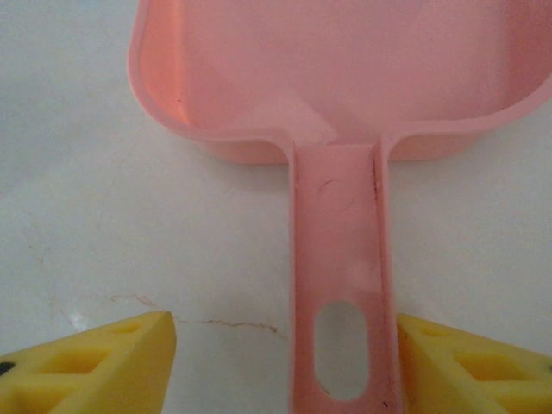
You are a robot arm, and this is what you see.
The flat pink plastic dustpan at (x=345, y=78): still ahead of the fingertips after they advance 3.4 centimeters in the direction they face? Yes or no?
yes
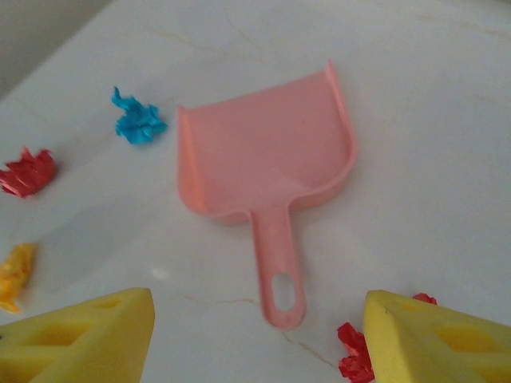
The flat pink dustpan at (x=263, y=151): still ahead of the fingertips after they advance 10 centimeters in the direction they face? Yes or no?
yes
